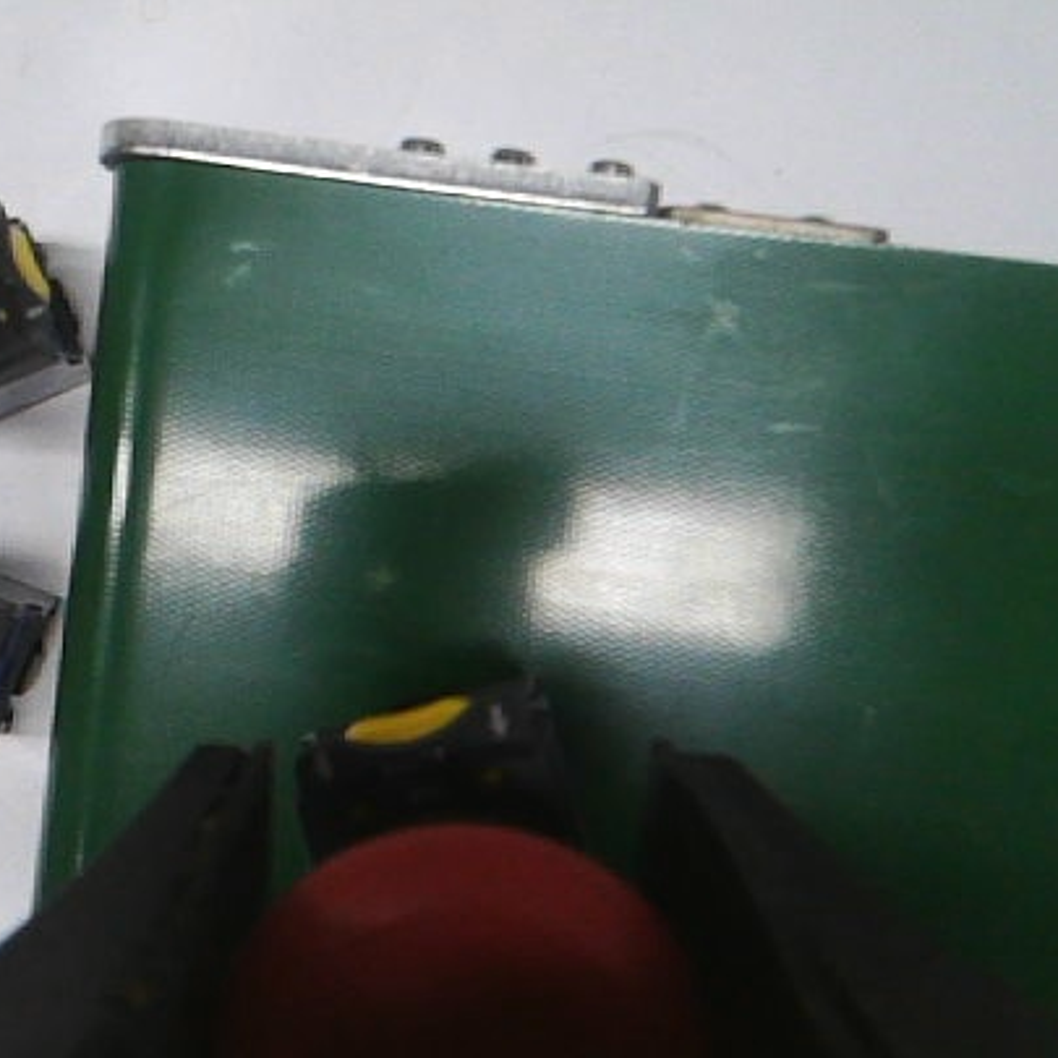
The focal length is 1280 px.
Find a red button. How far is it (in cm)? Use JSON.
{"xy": [463, 1030], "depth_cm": 9.9}
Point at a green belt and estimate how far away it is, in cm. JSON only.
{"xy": [798, 578], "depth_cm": 18.7}
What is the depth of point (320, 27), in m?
0.251
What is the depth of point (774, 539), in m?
0.187
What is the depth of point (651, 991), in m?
0.103
